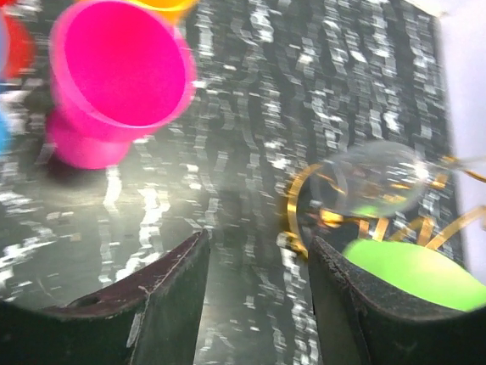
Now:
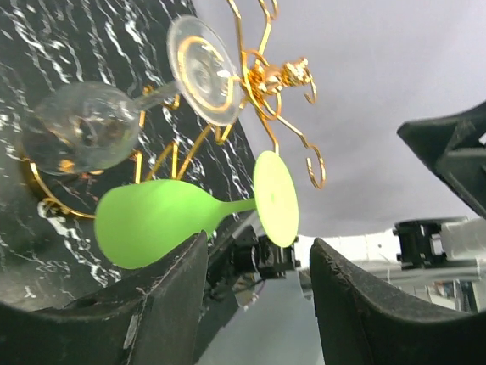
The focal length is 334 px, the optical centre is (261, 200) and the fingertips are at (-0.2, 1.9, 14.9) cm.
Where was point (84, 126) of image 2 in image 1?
[370, 176]
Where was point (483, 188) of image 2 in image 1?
out of view
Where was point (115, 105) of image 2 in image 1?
[411, 164]
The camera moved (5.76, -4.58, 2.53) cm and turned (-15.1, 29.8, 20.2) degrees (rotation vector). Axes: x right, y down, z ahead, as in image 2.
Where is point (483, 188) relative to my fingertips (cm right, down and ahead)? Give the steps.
Match in image 1: out of view, so can't triangulate
Depth by eye ≈ 25.9 cm
Right of the camera ≈ 17.5 cm
Down from the camera ≈ -1.0 cm
Offset = (right, down, depth) − fingertips = (17.5, -1.0, 25.9) − (-0.2, 1.9, 14.9) = (17.7, -2.9, 11.0) cm
Would closing now pinch that exact spot? no
